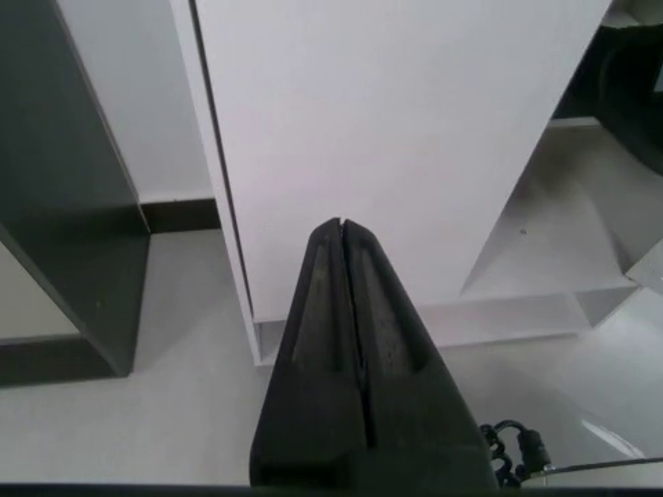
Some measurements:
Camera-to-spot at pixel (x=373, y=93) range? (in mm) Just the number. 323
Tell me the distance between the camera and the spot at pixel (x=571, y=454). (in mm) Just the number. 620
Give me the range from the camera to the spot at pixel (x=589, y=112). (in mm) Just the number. 449
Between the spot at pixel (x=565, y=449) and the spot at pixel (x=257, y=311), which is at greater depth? spot at pixel (x=565, y=449)
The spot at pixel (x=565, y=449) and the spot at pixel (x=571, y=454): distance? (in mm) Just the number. 9
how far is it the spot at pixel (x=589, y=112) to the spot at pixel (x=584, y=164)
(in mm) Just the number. 264
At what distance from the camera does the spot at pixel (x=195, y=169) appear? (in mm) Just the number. 720
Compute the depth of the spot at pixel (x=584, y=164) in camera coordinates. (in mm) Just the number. 682
